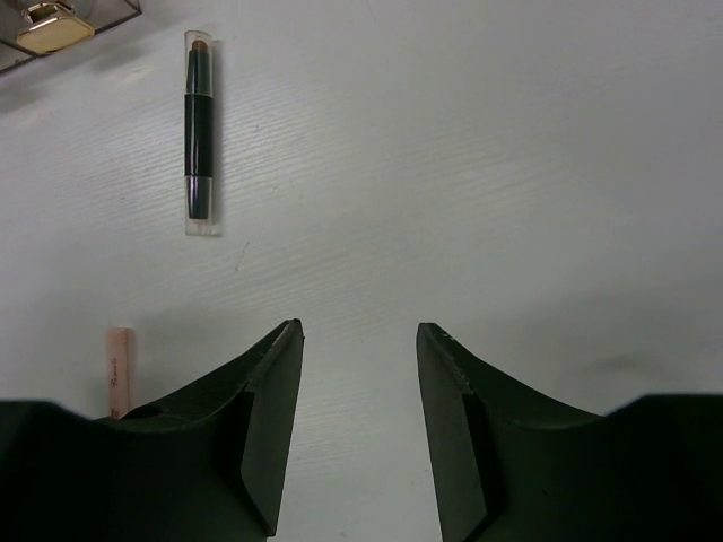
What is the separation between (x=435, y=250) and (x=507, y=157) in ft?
0.222

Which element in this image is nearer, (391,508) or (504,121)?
(504,121)

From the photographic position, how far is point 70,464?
1.58 inches

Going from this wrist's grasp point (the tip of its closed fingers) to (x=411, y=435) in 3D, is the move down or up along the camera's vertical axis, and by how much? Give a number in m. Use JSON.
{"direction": "down", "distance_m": 0.086}

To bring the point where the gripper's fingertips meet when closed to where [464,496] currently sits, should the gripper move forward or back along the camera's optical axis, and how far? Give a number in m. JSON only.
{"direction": "back", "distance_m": 0.067}

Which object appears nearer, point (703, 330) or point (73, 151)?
point (703, 330)

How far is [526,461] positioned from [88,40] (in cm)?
34.5

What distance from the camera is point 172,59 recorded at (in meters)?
0.277

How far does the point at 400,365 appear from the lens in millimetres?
281

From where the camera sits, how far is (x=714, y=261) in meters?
0.248

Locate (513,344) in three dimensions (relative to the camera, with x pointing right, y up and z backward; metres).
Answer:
(0.095, -0.046, -0.270)

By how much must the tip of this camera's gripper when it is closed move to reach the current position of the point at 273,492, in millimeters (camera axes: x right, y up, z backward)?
(-21, -35, 39)

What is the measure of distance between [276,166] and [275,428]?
197mm

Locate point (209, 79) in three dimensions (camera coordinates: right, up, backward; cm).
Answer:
(-9.0, 11.5, -26.9)

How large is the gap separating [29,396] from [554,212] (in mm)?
381

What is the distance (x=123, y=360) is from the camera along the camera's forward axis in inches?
12.10

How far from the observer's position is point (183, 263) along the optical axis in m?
0.292

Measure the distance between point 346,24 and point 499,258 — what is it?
16.5cm

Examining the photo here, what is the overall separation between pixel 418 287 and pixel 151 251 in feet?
0.580

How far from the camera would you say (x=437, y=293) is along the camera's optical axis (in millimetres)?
272

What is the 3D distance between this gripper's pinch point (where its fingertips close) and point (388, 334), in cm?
13.4

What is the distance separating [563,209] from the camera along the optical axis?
25.6cm

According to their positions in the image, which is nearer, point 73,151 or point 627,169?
point 627,169

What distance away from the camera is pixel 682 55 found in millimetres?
238

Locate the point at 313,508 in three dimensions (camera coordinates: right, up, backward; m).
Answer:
(-0.030, -0.164, -0.302)
